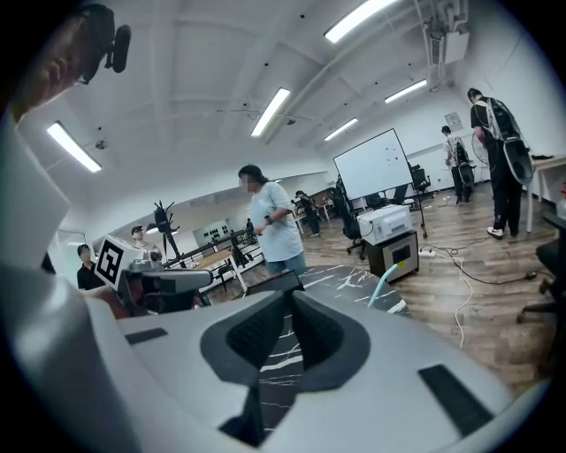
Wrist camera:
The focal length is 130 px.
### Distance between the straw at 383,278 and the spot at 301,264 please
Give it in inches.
Approximately 40.7 in.

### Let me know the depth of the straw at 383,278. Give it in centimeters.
Depth: 24.4 cm.

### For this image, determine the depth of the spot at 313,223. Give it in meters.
Looks like 4.127 m.

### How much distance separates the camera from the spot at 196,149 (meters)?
Looks like 2.846 m.

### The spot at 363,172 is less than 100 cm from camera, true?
no

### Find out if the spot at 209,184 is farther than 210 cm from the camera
yes

